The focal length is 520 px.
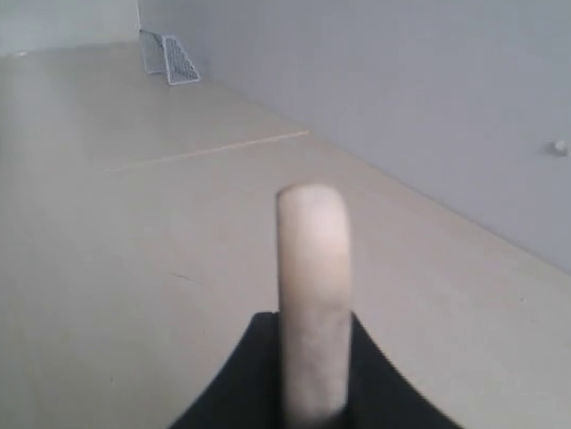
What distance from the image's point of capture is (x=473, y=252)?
59.2cm

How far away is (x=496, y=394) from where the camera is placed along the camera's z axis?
408 millimetres

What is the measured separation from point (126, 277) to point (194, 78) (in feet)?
3.122

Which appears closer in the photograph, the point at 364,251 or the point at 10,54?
the point at 364,251

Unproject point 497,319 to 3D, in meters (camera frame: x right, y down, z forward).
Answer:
(0.197, 0.097, 0.488)

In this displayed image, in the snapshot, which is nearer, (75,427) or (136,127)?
(75,427)

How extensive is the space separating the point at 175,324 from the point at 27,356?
12.9cm

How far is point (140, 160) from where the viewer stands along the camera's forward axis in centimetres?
88.6

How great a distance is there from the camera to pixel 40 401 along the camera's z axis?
1.394ft

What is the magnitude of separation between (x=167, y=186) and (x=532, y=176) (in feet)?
1.636

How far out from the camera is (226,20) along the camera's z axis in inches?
48.03

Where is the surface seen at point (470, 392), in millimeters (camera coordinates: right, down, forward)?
(144, 139, 411)

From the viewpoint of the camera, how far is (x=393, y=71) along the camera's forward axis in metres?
0.728

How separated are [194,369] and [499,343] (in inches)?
10.39

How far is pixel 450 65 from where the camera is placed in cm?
62.7

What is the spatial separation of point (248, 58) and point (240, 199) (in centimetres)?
53.1

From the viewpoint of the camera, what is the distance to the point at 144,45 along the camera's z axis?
148.2 centimetres

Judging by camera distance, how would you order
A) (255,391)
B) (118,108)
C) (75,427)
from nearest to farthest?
1. (255,391)
2. (75,427)
3. (118,108)

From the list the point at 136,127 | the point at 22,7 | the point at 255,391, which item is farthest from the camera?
the point at 22,7

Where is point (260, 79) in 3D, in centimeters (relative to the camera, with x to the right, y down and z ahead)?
(-5.4, -29.4, 113.3)

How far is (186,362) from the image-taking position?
1.493 feet

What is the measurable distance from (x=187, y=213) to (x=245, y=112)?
47.4 cm

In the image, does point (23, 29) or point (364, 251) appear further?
point (23, 29)
